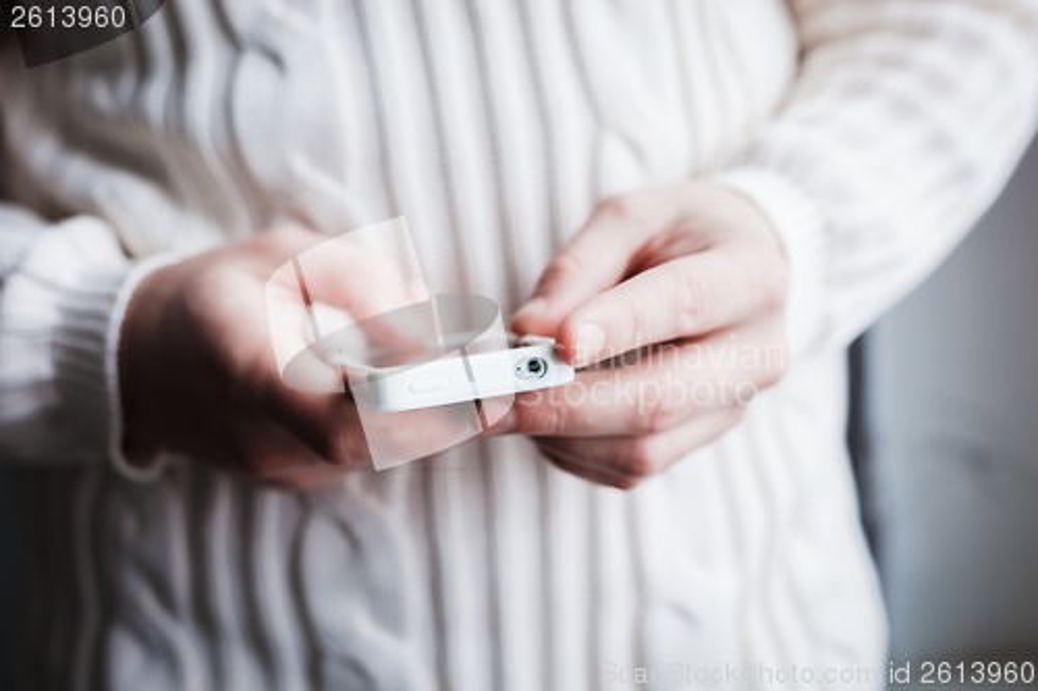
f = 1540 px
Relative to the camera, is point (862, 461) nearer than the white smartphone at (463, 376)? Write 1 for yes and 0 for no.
0
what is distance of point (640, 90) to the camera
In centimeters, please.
47.0 centimeters
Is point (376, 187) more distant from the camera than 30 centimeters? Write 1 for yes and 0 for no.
1
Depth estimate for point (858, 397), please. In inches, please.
21.5 inches
